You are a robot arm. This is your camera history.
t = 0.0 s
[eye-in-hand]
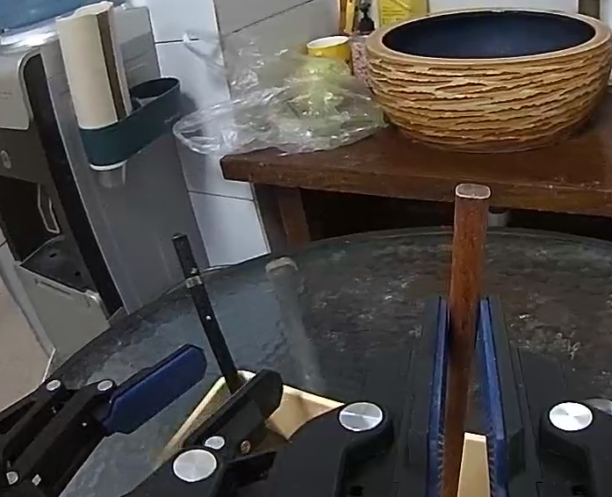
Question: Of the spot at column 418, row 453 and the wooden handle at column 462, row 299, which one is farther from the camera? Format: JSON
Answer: {"result": "wooden handle at column 462, row 299"}

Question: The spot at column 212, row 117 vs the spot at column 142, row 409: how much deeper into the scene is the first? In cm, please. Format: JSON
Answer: {"result_cm": 65.5}

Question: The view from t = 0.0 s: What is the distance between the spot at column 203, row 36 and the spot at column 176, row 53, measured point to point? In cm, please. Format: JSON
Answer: {"result_cm": 8.1}

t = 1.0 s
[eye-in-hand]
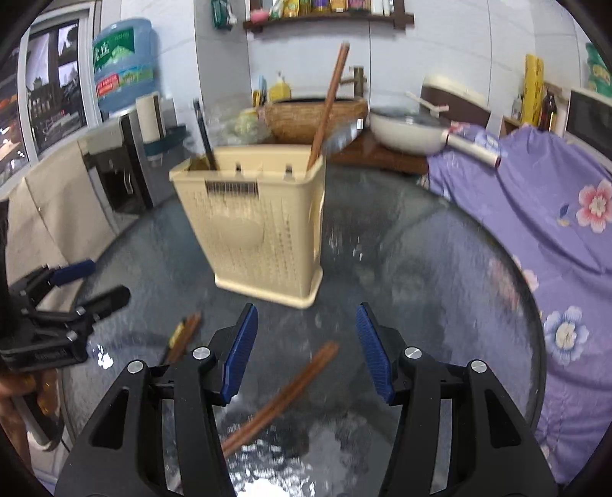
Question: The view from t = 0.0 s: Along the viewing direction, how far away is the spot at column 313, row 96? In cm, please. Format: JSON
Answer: {"result_cm": 83.7}

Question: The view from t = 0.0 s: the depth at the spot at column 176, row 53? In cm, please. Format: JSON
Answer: {"result_cm": 88.0}

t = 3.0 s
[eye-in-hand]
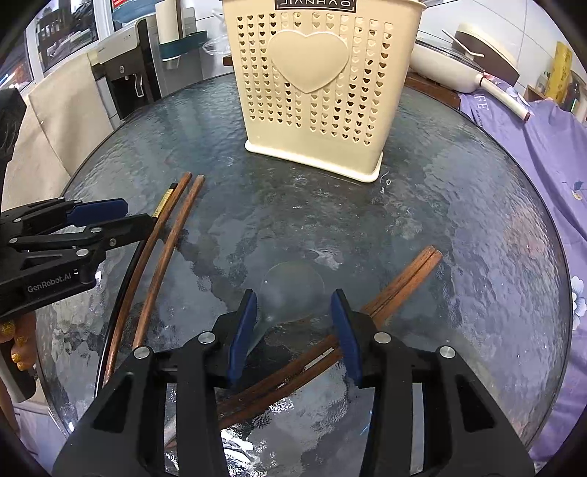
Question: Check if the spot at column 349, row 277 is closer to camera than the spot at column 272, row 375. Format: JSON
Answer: {"result": false}

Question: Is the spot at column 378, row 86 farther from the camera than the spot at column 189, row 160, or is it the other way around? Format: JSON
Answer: {"result": "spot at column 189, row 160"}

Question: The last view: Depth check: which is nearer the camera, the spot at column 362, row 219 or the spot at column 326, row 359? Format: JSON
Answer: {"result": "spot at column 326, row 359"}

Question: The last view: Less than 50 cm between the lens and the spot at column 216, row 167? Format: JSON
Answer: {"result": true}

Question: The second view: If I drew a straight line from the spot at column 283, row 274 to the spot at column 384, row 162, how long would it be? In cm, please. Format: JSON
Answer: {"result_cm": 55.7}

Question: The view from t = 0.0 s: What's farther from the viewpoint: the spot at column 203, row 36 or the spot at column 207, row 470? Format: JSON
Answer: {"result": "spot at column 203, row 36"}

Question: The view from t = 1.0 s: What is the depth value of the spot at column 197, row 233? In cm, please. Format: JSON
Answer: {"result_cm": 23.6}

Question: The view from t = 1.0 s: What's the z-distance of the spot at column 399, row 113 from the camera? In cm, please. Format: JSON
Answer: {"result_cm": 61.0}

